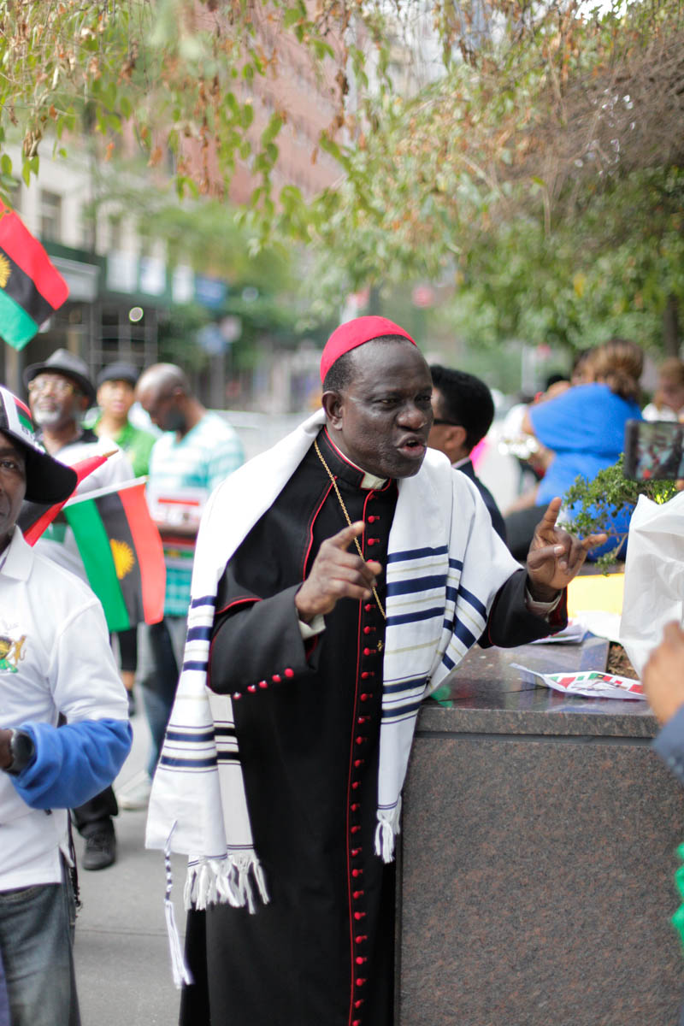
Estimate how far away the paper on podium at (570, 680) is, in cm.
280.9
